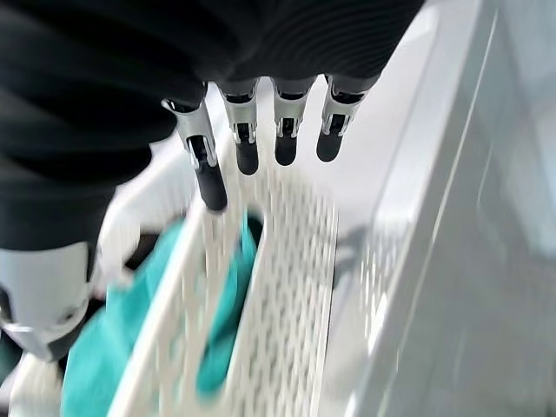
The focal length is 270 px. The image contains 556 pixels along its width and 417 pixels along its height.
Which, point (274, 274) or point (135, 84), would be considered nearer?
point (135, 84)

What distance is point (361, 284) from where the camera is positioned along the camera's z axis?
0.675 ft

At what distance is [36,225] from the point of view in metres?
0.088

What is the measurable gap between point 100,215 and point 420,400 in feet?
0.720

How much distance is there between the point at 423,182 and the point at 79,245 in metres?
0.223

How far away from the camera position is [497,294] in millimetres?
247

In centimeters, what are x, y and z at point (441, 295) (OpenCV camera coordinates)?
(12.5, 5.2, 19.3)

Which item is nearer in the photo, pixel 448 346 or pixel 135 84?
pixel 135 84

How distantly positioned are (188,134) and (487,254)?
0.262 m

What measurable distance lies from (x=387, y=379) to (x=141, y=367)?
0.147 m

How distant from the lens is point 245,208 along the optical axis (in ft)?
0.542

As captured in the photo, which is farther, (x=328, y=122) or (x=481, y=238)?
(x=481, y=238)

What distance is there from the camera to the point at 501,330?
0.249m

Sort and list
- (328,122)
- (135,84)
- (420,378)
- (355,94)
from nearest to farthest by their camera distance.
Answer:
1. (135,84)
2. (355,94)
3. (328,122)
4. (420,378)

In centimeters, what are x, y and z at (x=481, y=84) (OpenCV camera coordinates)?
(17.1, -10.6, 21.4)

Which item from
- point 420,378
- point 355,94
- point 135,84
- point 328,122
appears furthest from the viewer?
point 420,378

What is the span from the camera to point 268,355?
0.168 meters

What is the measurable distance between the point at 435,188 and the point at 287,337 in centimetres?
15.1

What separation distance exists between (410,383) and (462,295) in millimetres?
82

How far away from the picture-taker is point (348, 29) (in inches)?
2.43

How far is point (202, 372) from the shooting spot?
0.144 metres

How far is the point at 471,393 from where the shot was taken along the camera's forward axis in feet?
0.721

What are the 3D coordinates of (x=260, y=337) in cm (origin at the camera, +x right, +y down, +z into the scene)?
(-0.2, 7.0, 16.6)
